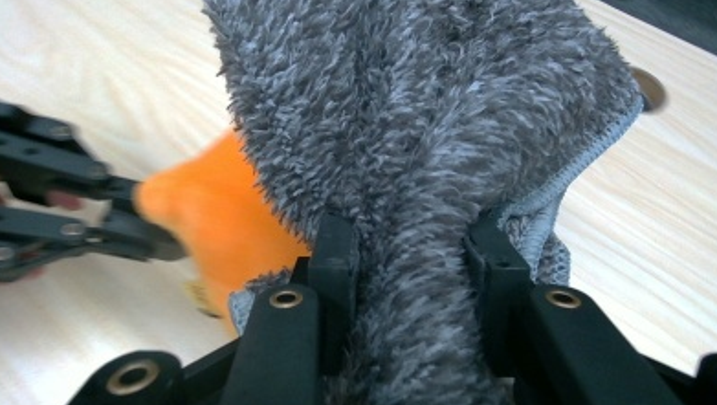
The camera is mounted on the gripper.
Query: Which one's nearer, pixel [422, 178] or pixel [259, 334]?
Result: pixel [259, 334]
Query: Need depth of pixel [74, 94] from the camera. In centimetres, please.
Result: 28.9
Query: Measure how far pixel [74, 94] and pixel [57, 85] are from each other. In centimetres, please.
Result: 1.6
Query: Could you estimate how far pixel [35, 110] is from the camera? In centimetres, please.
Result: 28.1
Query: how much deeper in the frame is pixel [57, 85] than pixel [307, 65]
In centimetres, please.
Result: 20.0
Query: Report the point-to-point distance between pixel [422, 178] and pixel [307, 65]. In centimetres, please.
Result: 3.8
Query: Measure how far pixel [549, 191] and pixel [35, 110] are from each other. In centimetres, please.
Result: 33.3
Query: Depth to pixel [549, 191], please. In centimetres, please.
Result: 10.2
